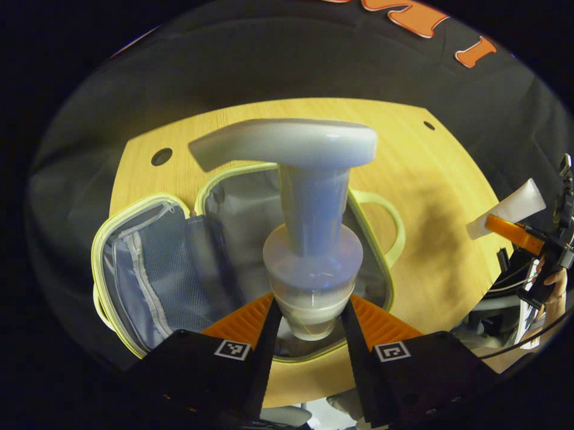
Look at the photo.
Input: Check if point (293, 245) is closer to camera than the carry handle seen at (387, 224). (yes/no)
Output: yes
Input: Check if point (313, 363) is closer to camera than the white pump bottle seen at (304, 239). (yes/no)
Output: no
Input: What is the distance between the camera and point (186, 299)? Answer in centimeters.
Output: around 21.7 cm
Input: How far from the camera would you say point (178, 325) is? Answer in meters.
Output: around 0.199 m
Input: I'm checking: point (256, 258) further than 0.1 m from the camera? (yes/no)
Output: yes
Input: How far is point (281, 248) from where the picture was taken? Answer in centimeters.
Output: around 8.9 cm
